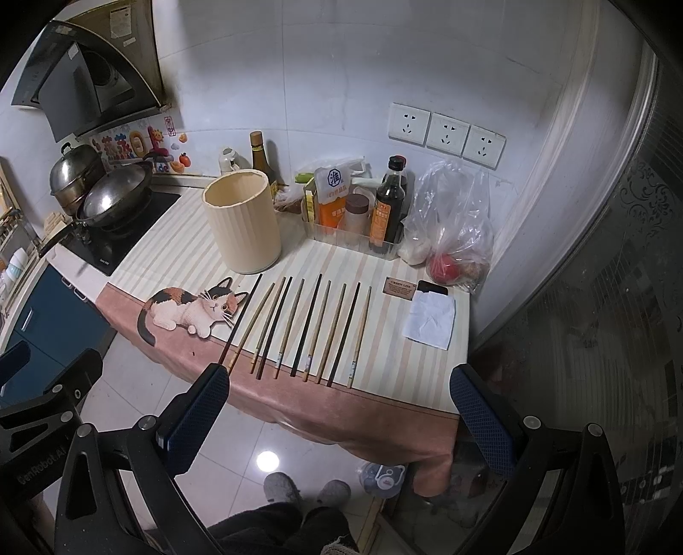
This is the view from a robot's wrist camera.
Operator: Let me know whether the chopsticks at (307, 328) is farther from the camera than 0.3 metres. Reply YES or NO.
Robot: YES
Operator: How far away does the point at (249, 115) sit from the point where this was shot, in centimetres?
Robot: It's about 58 centimetres away.
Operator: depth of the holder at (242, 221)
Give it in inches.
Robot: 19 inches or so.
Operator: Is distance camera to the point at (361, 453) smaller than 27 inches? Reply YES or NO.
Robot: YES
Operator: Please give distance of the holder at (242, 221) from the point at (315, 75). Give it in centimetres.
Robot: approx 38 centimetres
